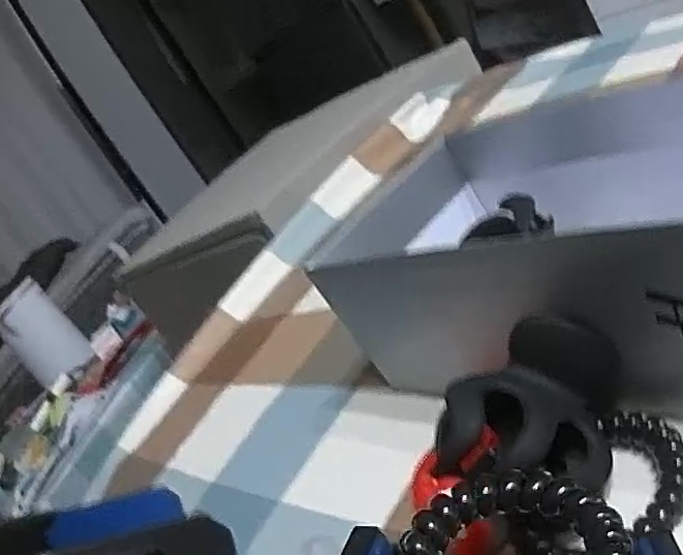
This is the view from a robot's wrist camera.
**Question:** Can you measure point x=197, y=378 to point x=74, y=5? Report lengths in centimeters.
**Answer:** 295.7 cm

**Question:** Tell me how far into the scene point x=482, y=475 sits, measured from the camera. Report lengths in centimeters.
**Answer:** 12.9 cm

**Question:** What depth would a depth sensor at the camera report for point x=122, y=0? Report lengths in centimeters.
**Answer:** 255.3 cm

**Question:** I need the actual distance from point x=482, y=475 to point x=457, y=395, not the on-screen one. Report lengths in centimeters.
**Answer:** 2.5 cm

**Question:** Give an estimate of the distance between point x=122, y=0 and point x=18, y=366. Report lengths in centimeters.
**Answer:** 176.9 cm

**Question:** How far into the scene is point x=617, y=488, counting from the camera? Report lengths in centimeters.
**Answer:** 14.9 cm

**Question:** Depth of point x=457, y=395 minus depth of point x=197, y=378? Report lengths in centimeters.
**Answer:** -27.3 cm

